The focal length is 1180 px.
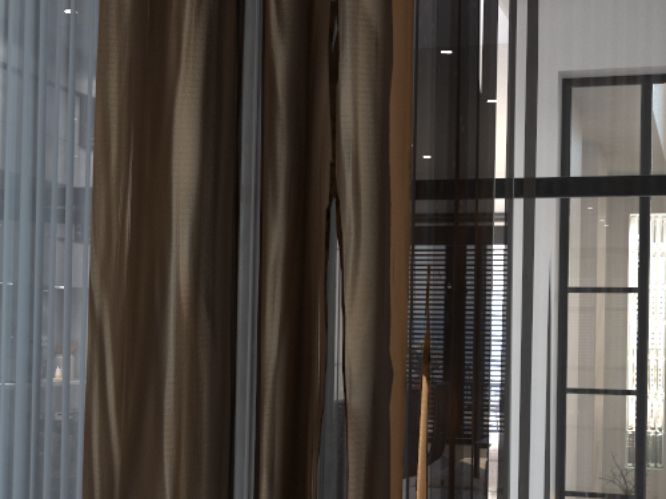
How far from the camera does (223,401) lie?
154cm

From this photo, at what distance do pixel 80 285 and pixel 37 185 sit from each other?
157 mm

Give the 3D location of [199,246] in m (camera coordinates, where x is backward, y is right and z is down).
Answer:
(-1.54, -0.17, 0.00)

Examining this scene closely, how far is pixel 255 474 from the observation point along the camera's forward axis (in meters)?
1.51

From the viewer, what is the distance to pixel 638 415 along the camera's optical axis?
1.70 metres

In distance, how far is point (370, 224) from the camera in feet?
4.99

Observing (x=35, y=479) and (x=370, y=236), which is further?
(x=35, y=479)

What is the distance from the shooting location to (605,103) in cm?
175

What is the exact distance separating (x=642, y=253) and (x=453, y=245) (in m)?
0.34

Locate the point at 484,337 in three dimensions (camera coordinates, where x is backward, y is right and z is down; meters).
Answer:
(-1.52, 0.19, 0.11)

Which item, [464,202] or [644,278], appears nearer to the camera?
[464,202]

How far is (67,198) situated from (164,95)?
26 cm

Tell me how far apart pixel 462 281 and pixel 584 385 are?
1.09 ft

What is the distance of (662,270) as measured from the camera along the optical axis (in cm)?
171

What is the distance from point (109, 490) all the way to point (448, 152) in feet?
2.03

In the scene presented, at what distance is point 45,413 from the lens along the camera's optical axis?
66.3 inches

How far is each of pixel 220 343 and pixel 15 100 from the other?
52cm

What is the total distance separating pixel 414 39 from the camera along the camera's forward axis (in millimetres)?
1586

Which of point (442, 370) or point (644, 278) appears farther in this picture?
point (644, 278)

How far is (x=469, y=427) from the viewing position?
1.53 metres

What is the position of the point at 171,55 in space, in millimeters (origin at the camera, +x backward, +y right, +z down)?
(-1545, -210, -251)
